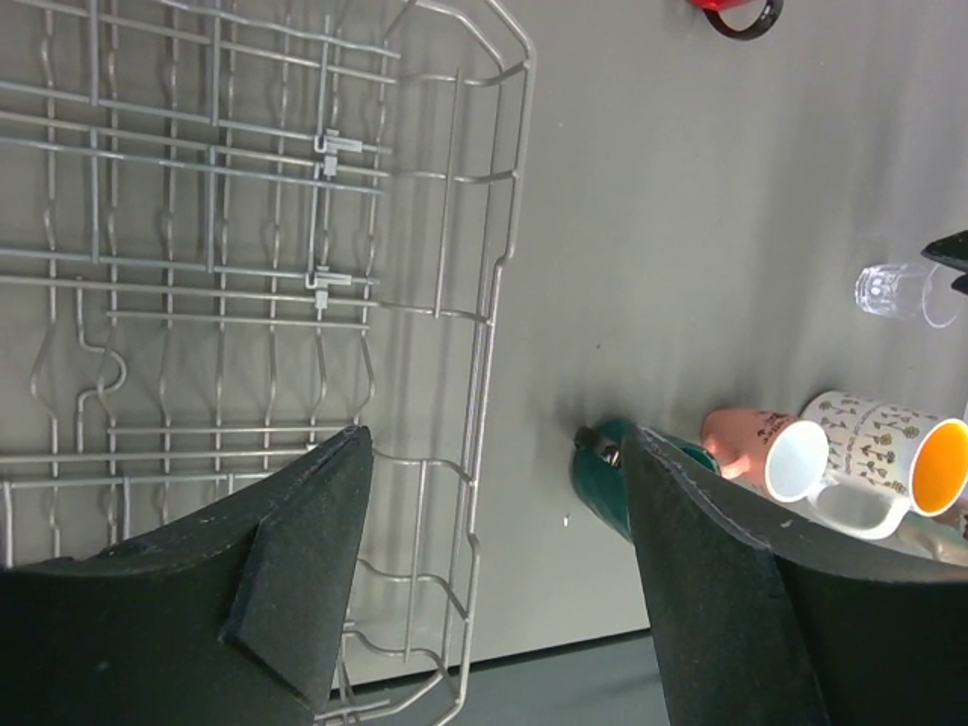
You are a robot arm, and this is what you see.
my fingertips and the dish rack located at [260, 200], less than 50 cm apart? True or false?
True.
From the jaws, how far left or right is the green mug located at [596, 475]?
7.8 cm to the right.
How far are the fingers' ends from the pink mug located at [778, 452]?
My estimate: 39.5 cm.
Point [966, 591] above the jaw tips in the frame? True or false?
False.
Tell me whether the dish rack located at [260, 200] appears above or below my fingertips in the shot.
The dish rack located at [260, 200] appears above the fingertips in the shot.
